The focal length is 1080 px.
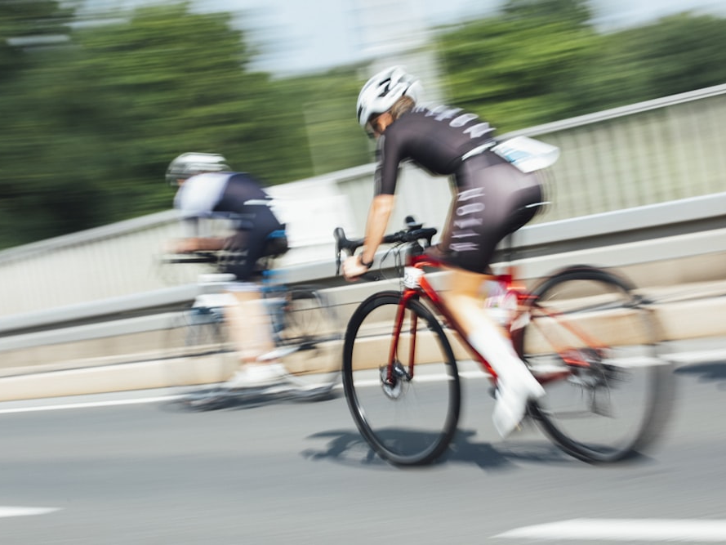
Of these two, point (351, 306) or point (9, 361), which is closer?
point (351, 306)

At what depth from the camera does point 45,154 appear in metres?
28.8

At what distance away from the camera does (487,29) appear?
49.1 m

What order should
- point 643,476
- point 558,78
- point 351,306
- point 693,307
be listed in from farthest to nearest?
point 558,78
point 351,306
point 693,307
point 643,476

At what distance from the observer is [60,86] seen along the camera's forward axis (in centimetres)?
2974

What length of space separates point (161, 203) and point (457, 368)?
26146 mm

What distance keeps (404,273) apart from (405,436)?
0.81 metres

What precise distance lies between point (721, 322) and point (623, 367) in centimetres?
300

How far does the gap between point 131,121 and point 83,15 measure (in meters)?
3.79

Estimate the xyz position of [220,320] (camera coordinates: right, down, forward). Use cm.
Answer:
(-106, 36, 800)

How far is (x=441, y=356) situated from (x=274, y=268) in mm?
3835

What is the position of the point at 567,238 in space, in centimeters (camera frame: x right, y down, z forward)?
(165, -28, 866)

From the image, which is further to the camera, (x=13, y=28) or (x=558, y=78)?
(x=558, y=78)

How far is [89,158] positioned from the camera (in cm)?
2970

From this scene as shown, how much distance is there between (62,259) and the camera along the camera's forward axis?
12.8m

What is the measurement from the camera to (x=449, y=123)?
4.81 m

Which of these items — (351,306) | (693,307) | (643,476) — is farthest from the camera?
(351,306)

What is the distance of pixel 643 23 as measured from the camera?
45465 millimetres

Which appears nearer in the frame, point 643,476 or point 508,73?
point 643,476

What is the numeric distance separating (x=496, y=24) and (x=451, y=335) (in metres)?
44.0

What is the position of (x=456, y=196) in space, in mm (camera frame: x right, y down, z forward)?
(421, -341, 4834)

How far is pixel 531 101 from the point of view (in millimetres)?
45598

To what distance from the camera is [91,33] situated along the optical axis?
31742 millimetres
